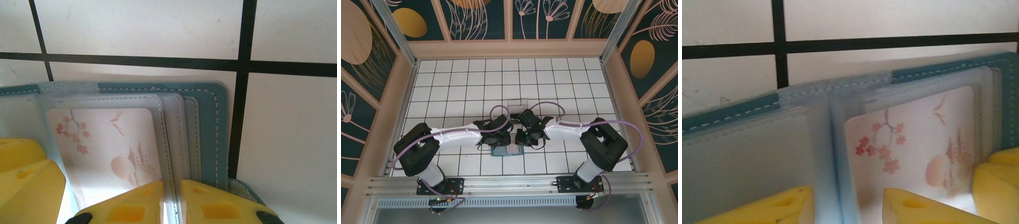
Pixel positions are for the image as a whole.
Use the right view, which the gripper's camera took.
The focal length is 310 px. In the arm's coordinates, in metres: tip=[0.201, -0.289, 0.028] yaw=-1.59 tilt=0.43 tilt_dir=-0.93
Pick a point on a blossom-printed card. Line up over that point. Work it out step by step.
Blossom-printed card: at (923, 144)
Where the gripper would land: (838, 187)
Gap right in the picture: about 0.033 m
Gap up in the picture: about 0.012 m
Picture right, in the arm's axes = (cos(yaw), sin(yaw)) = (cos(-1.59), sin(-1.59)) = (-0.019, -1.000)
Picture up, in the arm's axes = (-sin(yaw), cos(yaw)) = (1.000, -0.019)
Move = gap right * picture right + gap up * picture up = 0.033 * (-0.019, -1.000) + 0.012 * (1.000, -0.019) = (0.011, -0.033) m
Target = tip + move = (0.201, -0.289) + (0.011, -0.033) = (0.212, -0.322) m
Distance to move = sqrt(0.011^2 + (-0.033)^2) = 0.035 m
Lined up already (within 0.02 m)? 0.035 >= 0.02, so no
